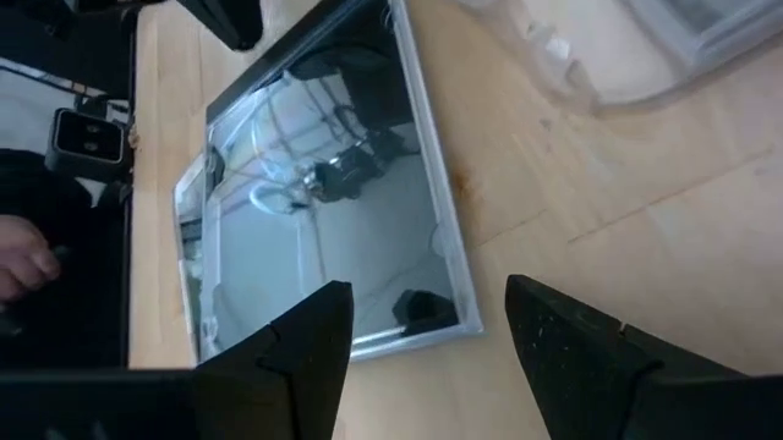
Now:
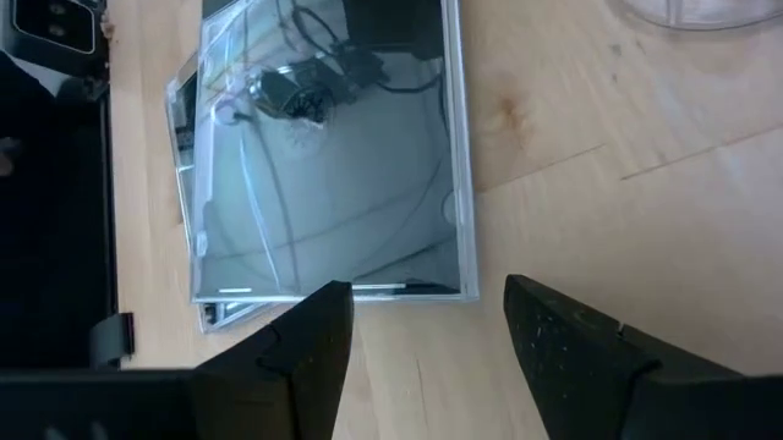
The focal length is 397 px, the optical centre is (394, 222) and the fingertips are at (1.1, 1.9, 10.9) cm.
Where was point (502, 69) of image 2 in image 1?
[452, 148]
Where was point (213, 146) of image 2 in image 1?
[220, 234]
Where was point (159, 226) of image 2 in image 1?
[164, 317]
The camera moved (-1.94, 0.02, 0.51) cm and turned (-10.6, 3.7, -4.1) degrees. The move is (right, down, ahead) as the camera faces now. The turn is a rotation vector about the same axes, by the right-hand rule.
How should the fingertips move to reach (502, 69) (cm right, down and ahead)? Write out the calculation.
Match in image 1: (452, 148)
Lens distortion: small
Corrected for the turn = (452, 148) rotated by (10.6, -3.7, 4.1) degrees = (436, 73)
Disparity in x = 436 - 502 = -66 px
Pixels from centre = 436 - 394 = 42 px
Depth = (focal length * move right - pixels from centre * move ahead) / disparity = (397 * (-1.94) - 42 * 0.51) / (-66) = (-770.18 - 21.42) / (-66) = -791.6 / (-66) = 12.0 cm
Right of the camera = (x - centre x) * depth / focal length = (502 - 394) * 12.0 / 397 = 3.3 cm
Down from the camera = (y - centre y) * depth / focal length = (69 - 222) * 12.0 / 397 = -4.6 cm
Offset = (right, down, depth) - fingertips = (3.3, -4.6, 12.0) - (1.1, 1.9, 10.9) = (2.2, -6.5, 1.1) cm
Between the fingers? no
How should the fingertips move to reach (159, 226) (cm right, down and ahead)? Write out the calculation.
Match in image 1: (164, 317)
Lens distortion: small
Corrected for the turn = (164, 317) rotated by (10.6, -3.7, 4.1) degrees = (131, 226)
Disparity in x = 131 - 159 = -28 px
Pixels from centre = 131 - 394 = -263 px
Depth = (focal length * move right - pixels from centre * move ahead) / disparity = (397 * (-1.94) - (-263) * 0.51) / (-28) = (-770.18 - (-134.13)) / (-28) = -636.05 / (-28) = 22.7 cm
Right of the camera: about -13.6 cm
Down from the camera: about 0.2 cm
Offset = (right, down, depth) - fingertips = (-13.6, 0.2, 22.7) - (1.1, 1.9, 10.9) = (-14.7, -1.7, 11.8) cm
Between the fingers? no
